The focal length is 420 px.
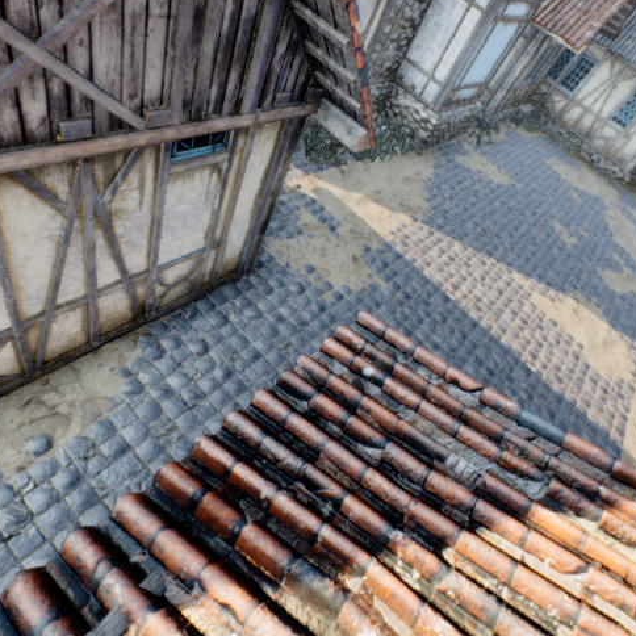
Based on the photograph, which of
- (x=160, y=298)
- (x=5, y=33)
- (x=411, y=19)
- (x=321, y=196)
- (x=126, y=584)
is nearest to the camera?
(x=126, y=584)

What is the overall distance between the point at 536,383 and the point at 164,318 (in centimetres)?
654

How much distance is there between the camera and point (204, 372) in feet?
18.2

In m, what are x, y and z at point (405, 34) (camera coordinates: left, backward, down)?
(-2.22, -10.28, -7.19)

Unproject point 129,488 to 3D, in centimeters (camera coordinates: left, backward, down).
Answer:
(196, -452, 176)

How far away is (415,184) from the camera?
10.6 meters

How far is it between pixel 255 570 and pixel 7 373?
13.5 feet

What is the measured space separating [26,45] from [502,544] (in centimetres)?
326

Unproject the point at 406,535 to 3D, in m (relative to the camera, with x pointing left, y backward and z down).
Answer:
(-0.35, -1.69, 0.85)

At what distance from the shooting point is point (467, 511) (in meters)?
1.82

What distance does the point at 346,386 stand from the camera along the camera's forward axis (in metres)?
2.30

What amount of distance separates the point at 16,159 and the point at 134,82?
88 centimetres

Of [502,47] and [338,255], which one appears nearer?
[338,255]

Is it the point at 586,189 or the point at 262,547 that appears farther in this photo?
the point at 586,189

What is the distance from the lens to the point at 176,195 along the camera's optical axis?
14.0 ft

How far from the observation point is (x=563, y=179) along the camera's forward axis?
578 inches

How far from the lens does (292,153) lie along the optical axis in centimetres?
517

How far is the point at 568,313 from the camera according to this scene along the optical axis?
31.3ft

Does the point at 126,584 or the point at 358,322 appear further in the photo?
the point at 358,322

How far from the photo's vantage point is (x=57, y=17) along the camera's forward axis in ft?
7.11

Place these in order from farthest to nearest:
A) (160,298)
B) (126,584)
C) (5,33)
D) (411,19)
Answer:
(411,19) → (160,298) → (5,33) → (126,584)

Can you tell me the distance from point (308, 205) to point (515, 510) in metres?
7.35

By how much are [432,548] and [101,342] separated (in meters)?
4.68
